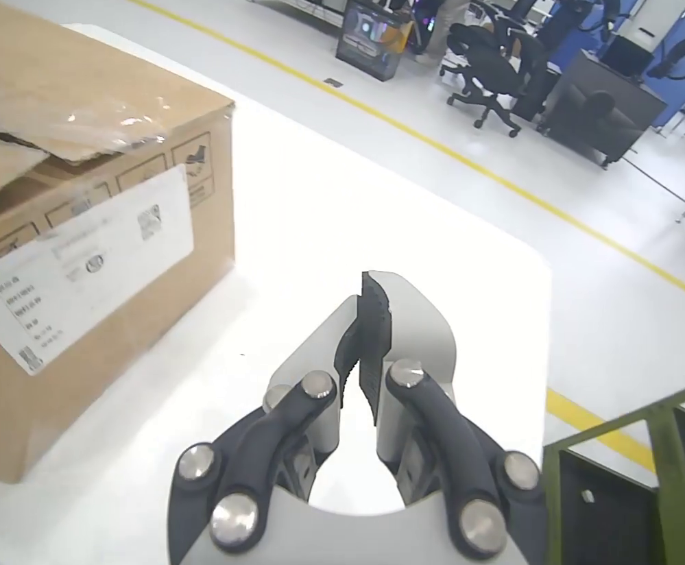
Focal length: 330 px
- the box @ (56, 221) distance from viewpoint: 0.163 meters
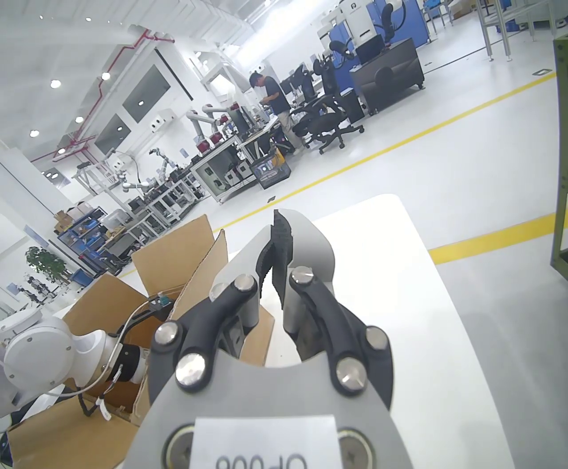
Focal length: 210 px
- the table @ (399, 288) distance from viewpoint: 0.356 meters
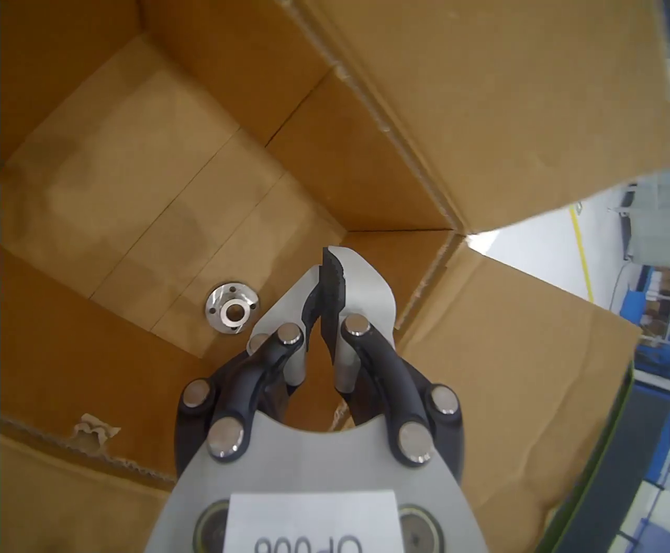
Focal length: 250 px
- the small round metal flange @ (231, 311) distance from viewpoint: 0.275 meters
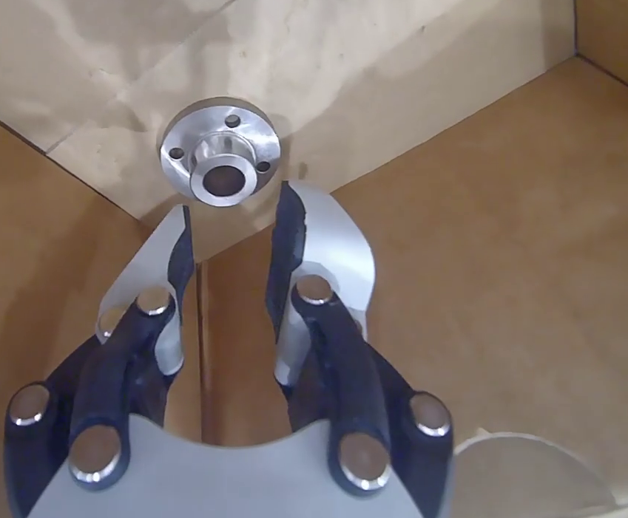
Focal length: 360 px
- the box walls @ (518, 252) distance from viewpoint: 0.146 meters
